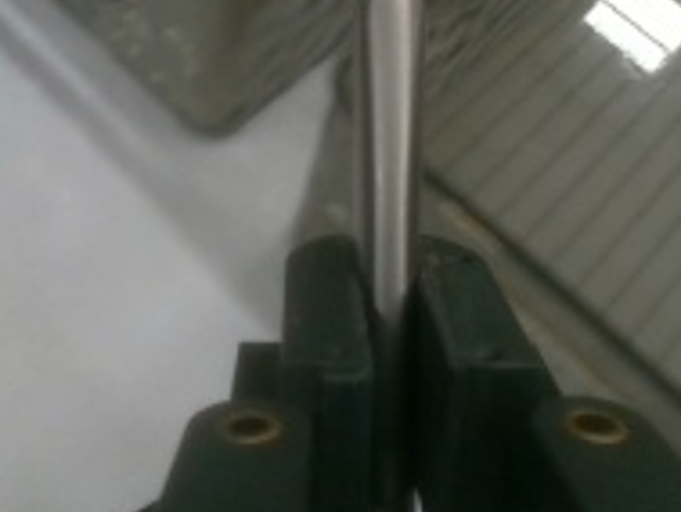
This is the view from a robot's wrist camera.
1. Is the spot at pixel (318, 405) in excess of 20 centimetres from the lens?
No.
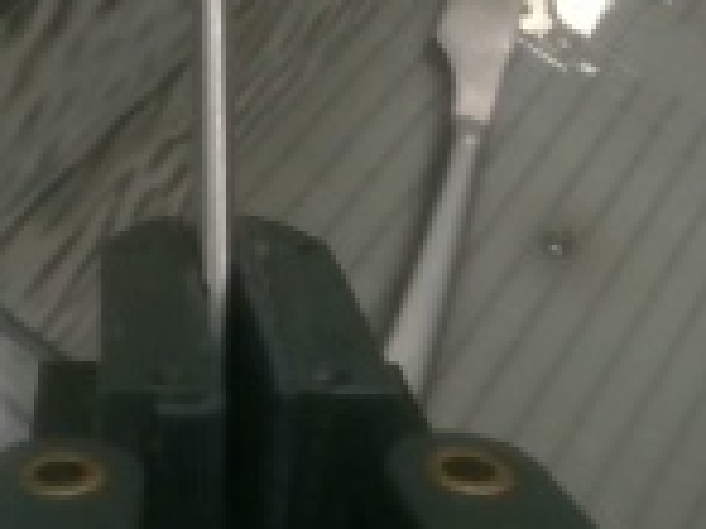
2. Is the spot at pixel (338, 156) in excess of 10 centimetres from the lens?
Yes.
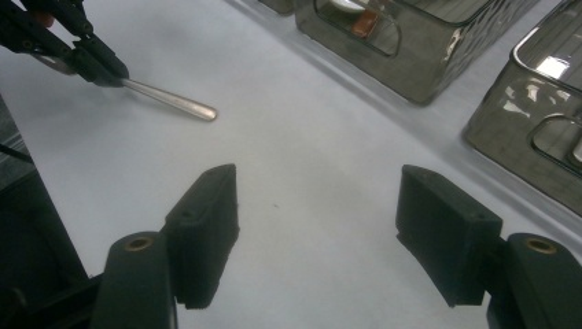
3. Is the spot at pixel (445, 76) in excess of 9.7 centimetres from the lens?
Yes.
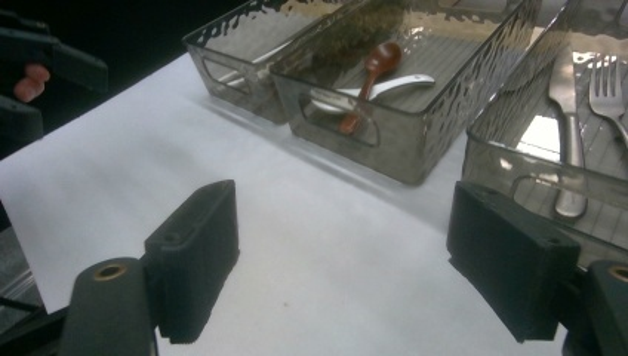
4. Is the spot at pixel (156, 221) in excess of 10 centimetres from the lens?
Yes.
